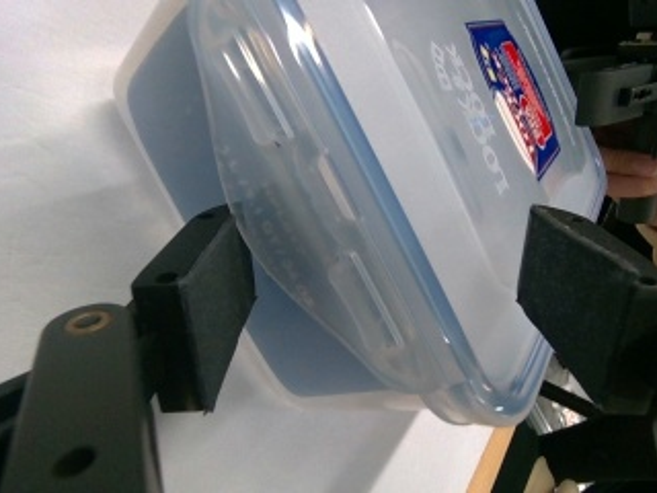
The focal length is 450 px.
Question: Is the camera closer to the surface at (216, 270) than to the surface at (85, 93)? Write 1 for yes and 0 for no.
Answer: 1

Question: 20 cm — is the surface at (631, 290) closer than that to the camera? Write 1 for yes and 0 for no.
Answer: 1

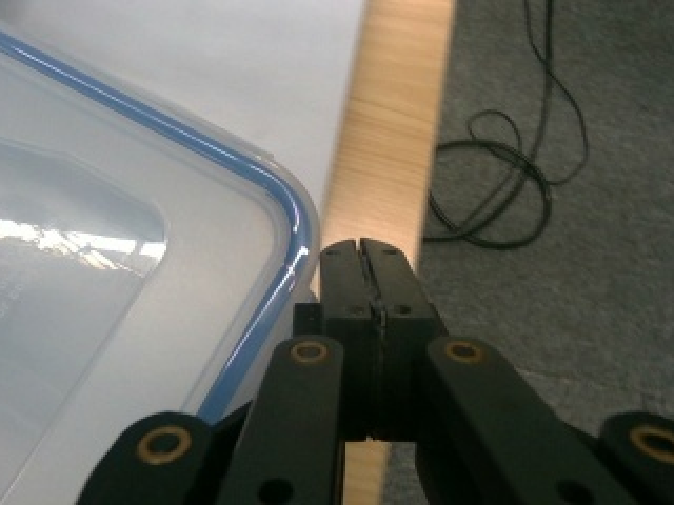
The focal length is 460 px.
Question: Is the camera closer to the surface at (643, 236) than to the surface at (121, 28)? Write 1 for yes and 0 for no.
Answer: 0

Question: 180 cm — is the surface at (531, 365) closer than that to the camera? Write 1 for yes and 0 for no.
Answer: 1

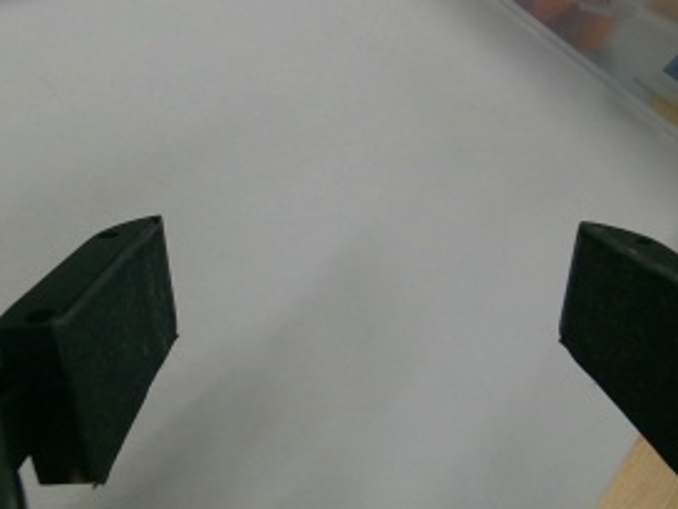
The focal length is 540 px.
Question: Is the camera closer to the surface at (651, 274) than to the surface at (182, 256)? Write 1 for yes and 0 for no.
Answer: 1

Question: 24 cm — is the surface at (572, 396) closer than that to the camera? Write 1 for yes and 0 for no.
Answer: 1

